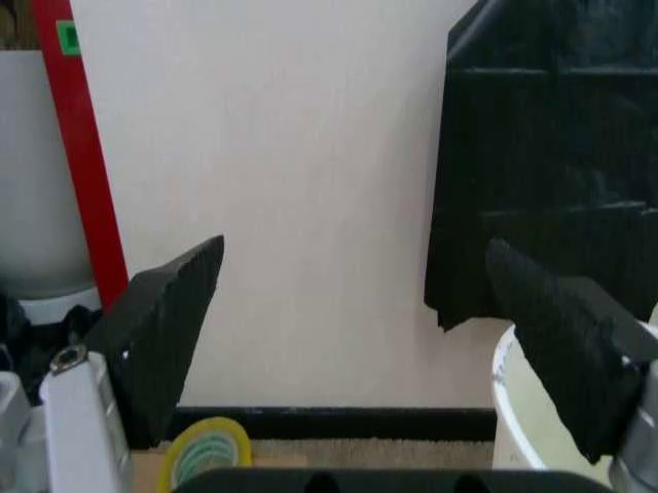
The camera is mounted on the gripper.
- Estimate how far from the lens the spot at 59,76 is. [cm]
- 55.6 centimeters
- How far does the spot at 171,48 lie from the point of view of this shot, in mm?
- 408 millimeters
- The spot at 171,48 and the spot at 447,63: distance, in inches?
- 13.1 inches
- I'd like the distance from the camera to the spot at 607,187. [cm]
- 38.5 centimeters
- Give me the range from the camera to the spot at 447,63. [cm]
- 34.8 centimeters
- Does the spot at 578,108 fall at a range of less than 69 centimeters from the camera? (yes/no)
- yes
